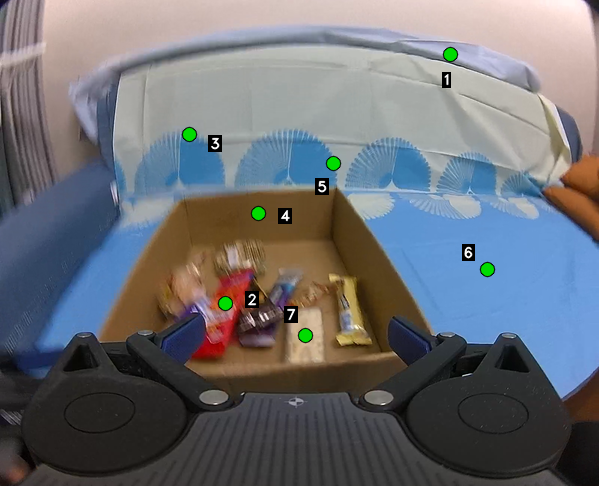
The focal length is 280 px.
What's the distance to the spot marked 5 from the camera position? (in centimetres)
73.1
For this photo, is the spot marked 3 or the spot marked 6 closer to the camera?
spot marked 6
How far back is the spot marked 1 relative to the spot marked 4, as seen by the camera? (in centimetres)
17.3
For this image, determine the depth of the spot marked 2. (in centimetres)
33.0
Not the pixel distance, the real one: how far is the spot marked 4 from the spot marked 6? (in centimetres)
45.0
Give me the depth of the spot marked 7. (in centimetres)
28.8
